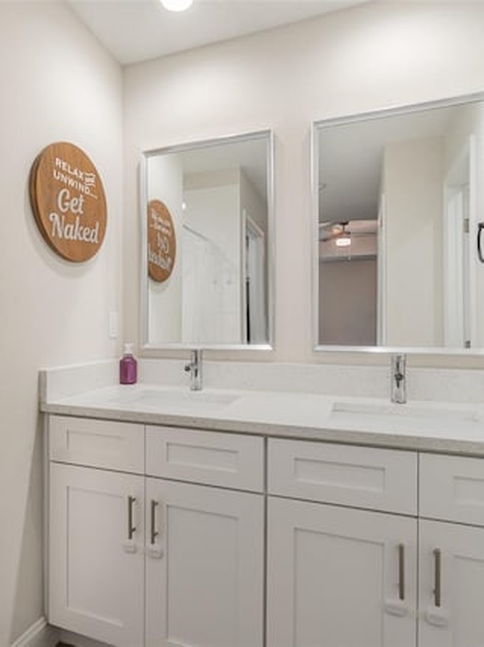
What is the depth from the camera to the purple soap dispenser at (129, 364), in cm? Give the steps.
Opposite edges: (128, 343), (128, 385)
Physical span across the view ≈ 19.5 cm
Apparent span = 385 - 343 = 42 px
Focal length ≈ 420 px
Depth = focal length · physical span / apparent span = 420 · 19.5 / 42 = 195.0 cm
